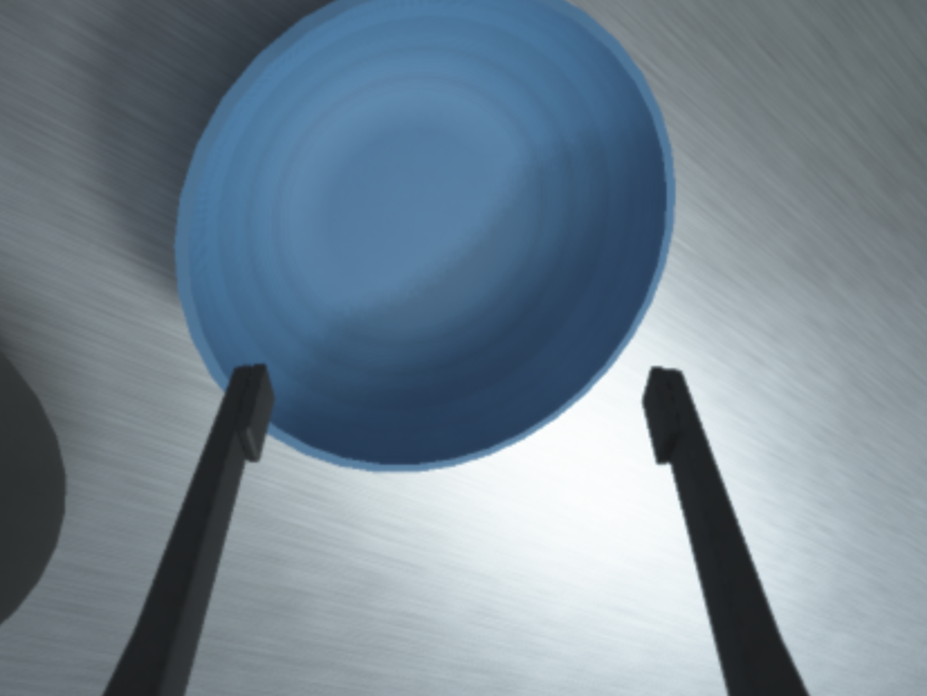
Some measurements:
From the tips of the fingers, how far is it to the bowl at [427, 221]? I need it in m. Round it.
0.11m
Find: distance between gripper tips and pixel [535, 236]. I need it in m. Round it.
0.12m
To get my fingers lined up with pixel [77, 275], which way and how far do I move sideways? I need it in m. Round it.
left 0.11m
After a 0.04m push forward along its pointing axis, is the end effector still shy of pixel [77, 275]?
yep
